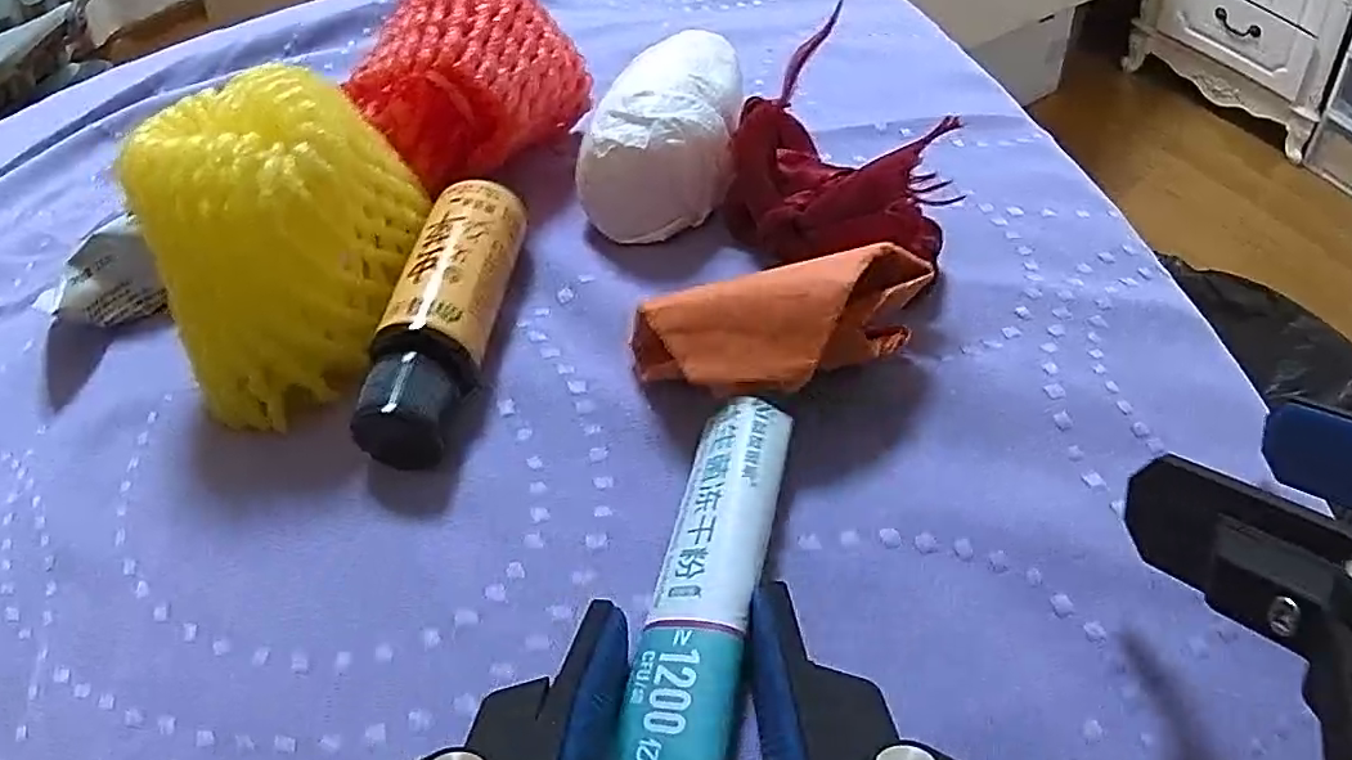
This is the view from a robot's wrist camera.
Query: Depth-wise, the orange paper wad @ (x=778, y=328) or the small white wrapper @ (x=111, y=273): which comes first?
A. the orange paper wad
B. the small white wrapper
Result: A
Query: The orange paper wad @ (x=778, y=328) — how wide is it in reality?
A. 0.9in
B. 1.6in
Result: A
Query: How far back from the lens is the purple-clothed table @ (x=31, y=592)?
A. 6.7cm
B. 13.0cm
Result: B
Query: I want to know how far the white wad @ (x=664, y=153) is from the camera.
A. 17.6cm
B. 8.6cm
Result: A
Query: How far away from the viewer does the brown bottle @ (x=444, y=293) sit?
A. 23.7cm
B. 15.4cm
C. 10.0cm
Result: B
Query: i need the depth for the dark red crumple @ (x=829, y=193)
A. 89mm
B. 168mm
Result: B
